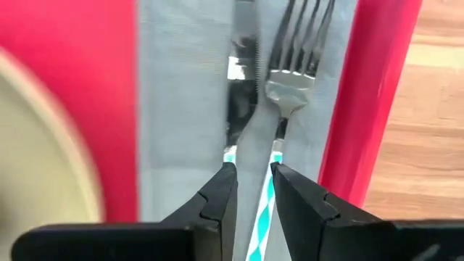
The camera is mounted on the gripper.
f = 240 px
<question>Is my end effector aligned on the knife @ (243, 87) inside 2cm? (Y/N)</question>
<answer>N</answer>
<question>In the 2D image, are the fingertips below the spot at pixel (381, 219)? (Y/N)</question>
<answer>N.</answer>
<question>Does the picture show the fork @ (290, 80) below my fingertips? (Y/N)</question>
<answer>N.</answer>
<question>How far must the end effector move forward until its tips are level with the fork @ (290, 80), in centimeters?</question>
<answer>In the gripper's forward direction, the gap from the tips to the fork @ (290, 80) measures 4.8cm.</answer>
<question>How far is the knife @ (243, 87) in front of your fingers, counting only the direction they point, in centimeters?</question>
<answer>Moving straight along its axis, the tool tip reaches the level of the knife @ (243, 87) after 4.8cm.</answer>
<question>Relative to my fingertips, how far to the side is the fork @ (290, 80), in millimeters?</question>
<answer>Centering the tool tip on the fork @ (290, 80) calls for a sideways translation of 22mm to the right.</answer>
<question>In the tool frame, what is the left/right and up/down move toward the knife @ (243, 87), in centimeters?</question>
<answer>The in-plane displacement from the gripper axis to the knife @ (243, 87) amounts to 0.7cm to the left and 3.0cm up.</answer>
